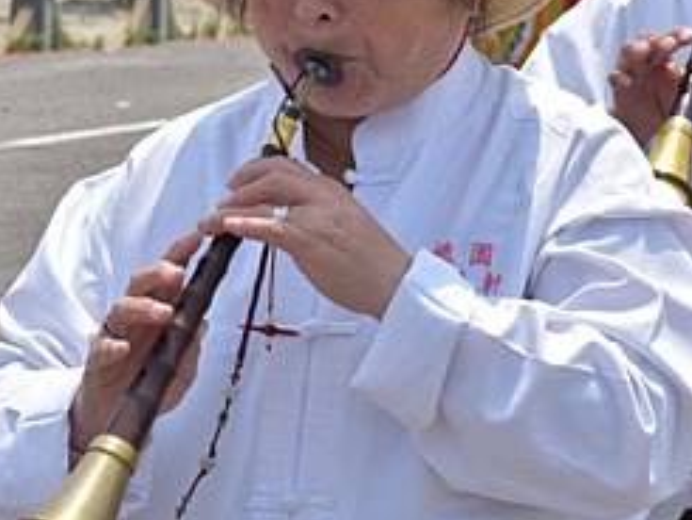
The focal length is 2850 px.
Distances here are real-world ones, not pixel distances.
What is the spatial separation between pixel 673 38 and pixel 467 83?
904mm

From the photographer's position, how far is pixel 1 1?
3374 centimetres

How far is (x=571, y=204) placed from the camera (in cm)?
278

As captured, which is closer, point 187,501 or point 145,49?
point 187,501

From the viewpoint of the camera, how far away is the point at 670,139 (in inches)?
134

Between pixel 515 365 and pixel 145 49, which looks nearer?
pixel 515 365

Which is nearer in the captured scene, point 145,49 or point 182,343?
point 182,343

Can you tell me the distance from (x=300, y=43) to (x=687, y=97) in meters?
1.03

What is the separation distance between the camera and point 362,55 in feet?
9.02

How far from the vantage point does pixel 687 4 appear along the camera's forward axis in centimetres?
412

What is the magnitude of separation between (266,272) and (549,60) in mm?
1524

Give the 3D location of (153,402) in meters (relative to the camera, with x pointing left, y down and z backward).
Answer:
(0.17, 0.13, -2.53)

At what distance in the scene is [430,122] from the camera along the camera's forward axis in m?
2.80

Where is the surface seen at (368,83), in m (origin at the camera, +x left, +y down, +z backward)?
(-0.02, -0.17, -2.76)

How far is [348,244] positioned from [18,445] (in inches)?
15.4

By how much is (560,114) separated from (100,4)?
1197 inches

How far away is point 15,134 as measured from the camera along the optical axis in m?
15.6

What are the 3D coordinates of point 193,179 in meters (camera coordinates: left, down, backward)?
(0.15, -0.08, -2.89)

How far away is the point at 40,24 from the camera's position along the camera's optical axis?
75.6 feet

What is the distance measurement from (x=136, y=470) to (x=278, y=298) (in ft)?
0.70

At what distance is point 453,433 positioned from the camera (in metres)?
2.60
